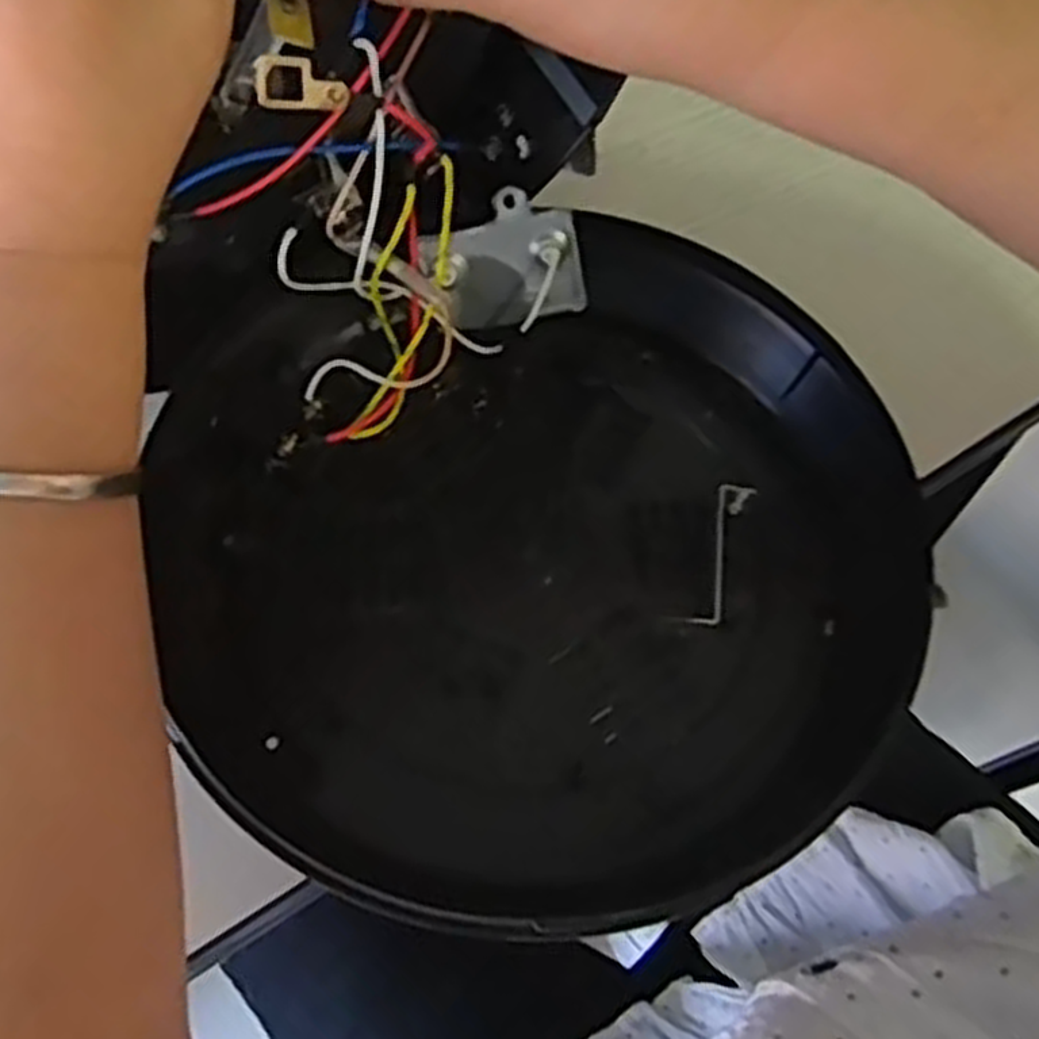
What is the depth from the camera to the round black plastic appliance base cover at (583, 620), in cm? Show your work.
Edge pixels: (150, 575), (930, 575)
True size across the view ≈ 26.7 cm
Apparent size = 930 - 150 = 780 px
Focal length ≈ 1060 px
Depth = focal length × true size / apparent size = 1060 × 26.7 / 780 = 36.3 cm
